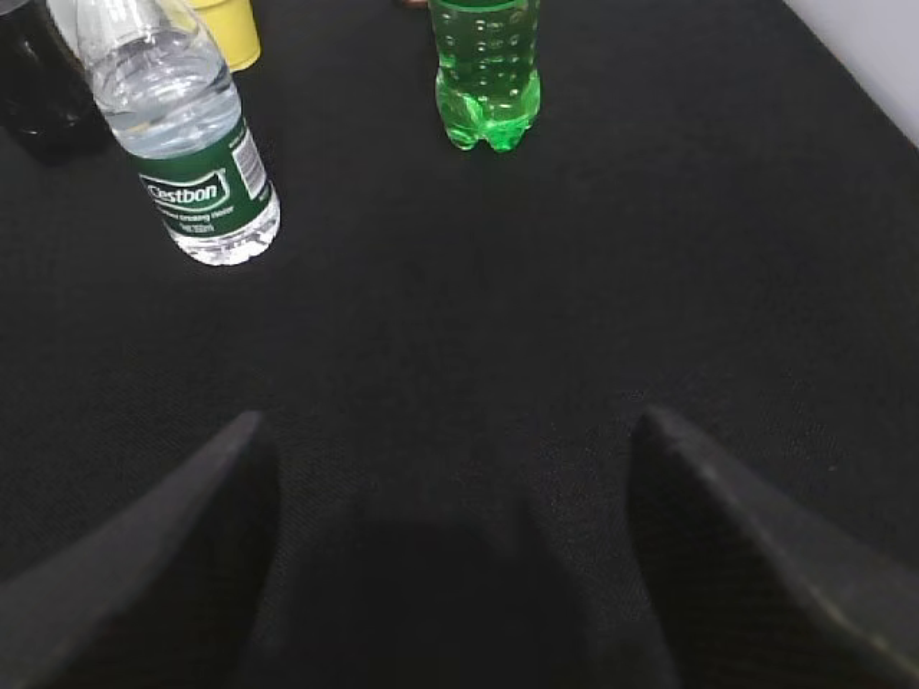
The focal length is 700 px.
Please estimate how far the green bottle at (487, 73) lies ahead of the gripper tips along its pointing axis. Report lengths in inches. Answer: Around 11.6 inches
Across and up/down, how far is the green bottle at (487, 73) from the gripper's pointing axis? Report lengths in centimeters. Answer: Right by 2.3 centimeters, up by 3.6 centimeters
